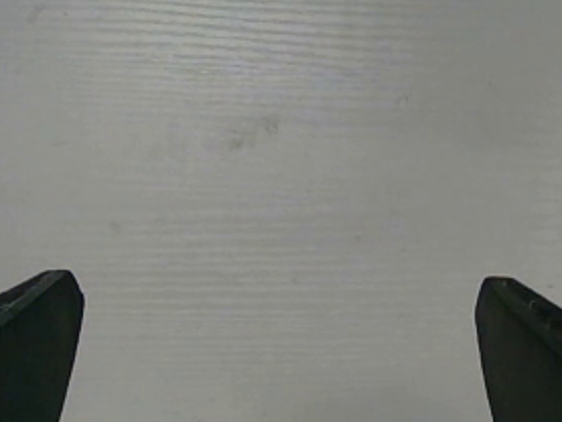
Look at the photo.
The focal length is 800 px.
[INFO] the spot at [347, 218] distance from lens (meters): 0.319
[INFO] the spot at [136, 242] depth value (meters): 0.324
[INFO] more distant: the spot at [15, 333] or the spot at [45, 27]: spot at [45, 27]
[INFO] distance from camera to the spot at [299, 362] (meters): 0.320
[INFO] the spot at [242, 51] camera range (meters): 0.322
